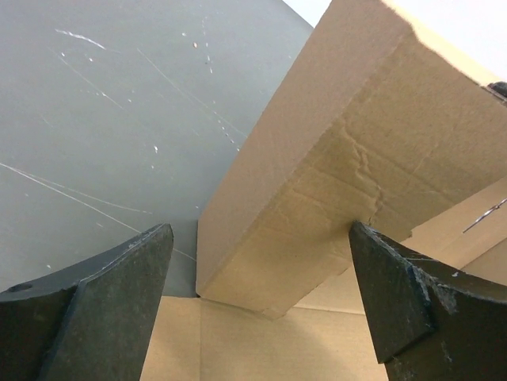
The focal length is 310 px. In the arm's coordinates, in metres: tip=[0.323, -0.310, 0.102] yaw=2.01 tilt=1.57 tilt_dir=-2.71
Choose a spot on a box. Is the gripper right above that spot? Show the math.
Box: at (341, 159)
Going straight down, the gripper lands at: (244, 246)
Error right in the image ≈ 0.011 m
Error up in the image ≈ 0.008 m
Image right, in the arm's axes = (cos(yaw), sin(yaw)) = (cos(2.01), sin(2.01)) = (-0.425, 0.905)
Image up, in the arm's axes = (-sin(yaw), cos(yaw)) = (-0.905, -0.425)
Move = error right * image right + error up * image up = 0.011 * (-0.425, 0.905) + 0.008 * (-0.905, -0.425) = (-0.012, 0.007) m
New position = tip + move = (0.323, -0.310) + (-0.012, 0.007) = (0.311, -0.303) m
Distance to move = sqrt((-0.012)^2 + 0.007^2) = 0.014 m
Lined up (within 0.02 m)? 0.014 < 0.02, so yes
